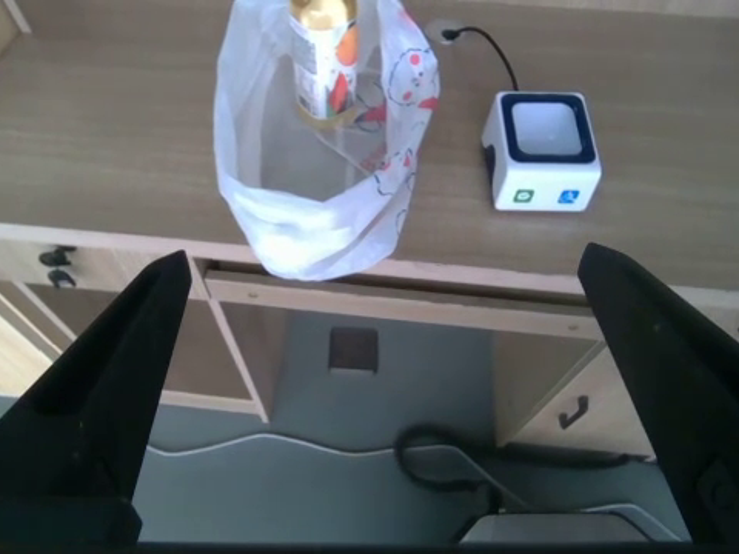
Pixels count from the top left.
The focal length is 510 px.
the shopping bag seen at x=311, y=154 camera distance - 557 mm
shallower of the surface at x=655, y=113 and the surface at x=274, y=390 - the surface at x=655, y=113
the surface at x=280, y=503 range from camera - 1017 mm
the surface at x=233, y=448 distance from viewpoint - 1073 mm
farther from lens, the surface at x=665, y=226 or the surface at x=111, y=51 - the surface at x=111, y=51
distance camera to the surface at x=202, y=520 - 991 mm
